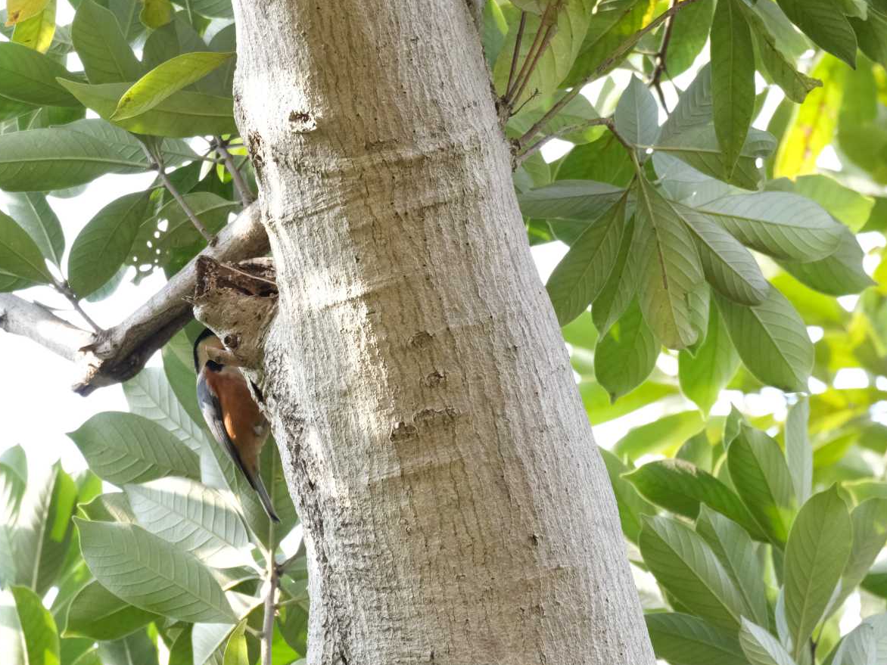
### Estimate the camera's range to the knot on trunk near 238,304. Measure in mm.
938 mm

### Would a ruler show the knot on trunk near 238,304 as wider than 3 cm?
yes

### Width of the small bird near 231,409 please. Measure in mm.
37 mm

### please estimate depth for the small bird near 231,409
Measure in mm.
1163 mm

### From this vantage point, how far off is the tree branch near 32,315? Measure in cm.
110.6 cm

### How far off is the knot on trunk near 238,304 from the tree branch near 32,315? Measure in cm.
22.5 cm

